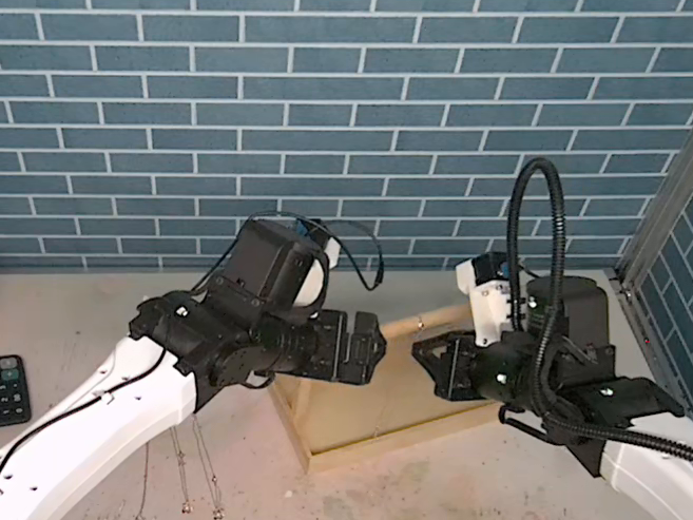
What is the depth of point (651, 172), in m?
1.12
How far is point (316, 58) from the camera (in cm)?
98.2
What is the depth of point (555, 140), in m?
1.08
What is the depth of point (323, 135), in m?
1.07
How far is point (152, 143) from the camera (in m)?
1.09
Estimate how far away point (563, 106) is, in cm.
104.3
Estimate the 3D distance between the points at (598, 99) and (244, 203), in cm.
50.1
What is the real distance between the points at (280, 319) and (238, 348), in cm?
10.7
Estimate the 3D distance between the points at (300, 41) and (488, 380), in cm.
49.5
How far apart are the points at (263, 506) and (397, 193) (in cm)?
50.0
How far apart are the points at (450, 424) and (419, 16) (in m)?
0.51
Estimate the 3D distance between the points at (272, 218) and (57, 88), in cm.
36.5
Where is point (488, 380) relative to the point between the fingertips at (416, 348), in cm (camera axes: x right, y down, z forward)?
4.2, 2.9, -11.5
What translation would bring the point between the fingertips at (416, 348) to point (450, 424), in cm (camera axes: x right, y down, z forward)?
8.5, 10.1, 16.7
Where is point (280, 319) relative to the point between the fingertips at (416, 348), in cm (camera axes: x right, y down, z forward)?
-16.0, -2.7, -17.9
